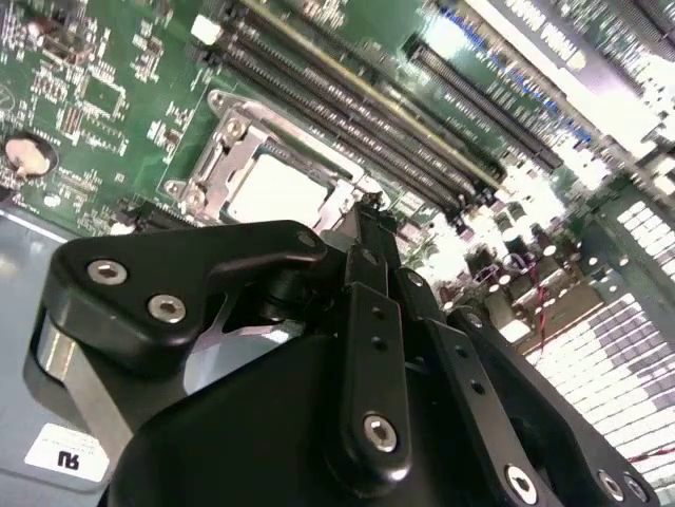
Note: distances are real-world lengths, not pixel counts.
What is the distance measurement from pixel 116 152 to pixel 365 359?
0.188m

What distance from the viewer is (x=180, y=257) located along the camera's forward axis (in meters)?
0.084

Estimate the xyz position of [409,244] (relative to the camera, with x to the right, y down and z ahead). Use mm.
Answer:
(41, -4, 235)

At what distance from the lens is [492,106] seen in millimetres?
178

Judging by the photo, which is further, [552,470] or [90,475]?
[90,475]

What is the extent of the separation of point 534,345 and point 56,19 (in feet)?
0.918

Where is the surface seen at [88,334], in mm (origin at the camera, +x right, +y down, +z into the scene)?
(-41, 14, 68)

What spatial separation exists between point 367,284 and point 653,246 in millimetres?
159

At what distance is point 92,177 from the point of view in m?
0.217

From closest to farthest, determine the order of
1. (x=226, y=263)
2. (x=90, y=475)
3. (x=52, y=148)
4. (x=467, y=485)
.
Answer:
(x=467, y=485), (x=226, y=263), (x=90, y=475), (x=52, y=148)

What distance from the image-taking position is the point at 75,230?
0.239m

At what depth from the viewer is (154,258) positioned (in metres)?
0.080

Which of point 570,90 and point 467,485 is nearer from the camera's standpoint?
point 467,485

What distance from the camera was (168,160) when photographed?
0.687 ft

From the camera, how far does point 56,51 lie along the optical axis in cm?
16.7

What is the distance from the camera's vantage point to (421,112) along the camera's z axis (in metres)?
0.190

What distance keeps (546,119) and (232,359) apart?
0.213 m

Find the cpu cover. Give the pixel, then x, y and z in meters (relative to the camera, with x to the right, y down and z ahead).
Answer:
(226, 158), at (-0.053, -0.044, 0.201)
